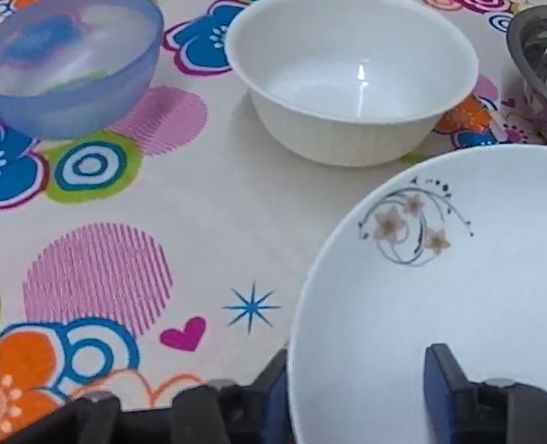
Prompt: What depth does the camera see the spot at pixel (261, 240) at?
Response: 22.6 centimeters

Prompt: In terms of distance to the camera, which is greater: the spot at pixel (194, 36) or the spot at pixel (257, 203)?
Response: the spot at pixel (194, 36)

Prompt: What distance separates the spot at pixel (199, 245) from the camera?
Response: 22.4 centimeters

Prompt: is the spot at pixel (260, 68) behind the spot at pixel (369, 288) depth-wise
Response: yes

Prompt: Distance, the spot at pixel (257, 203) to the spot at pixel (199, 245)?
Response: 3.2 centimeters

